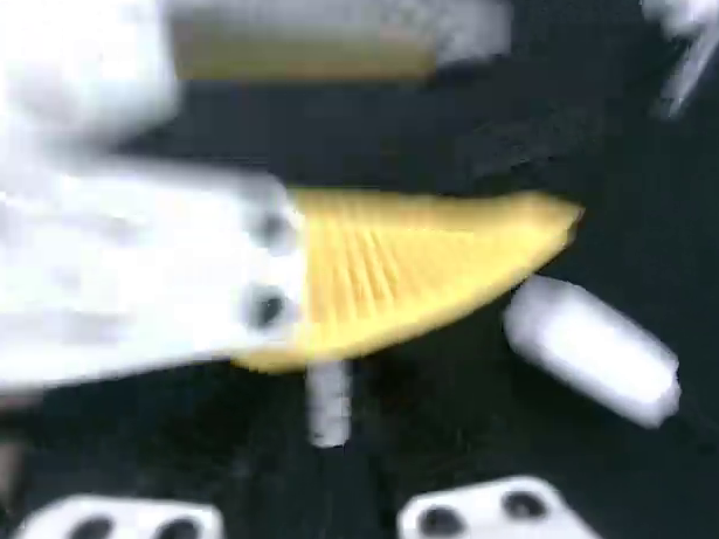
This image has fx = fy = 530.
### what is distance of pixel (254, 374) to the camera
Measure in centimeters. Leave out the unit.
10.8

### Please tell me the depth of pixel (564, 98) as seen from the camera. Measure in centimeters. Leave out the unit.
18.7

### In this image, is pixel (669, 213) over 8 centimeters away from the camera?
yes

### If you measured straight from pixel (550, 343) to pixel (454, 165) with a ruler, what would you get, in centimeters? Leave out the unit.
6.8

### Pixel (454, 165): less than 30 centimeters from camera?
yes

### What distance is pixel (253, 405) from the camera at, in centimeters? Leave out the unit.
10.0

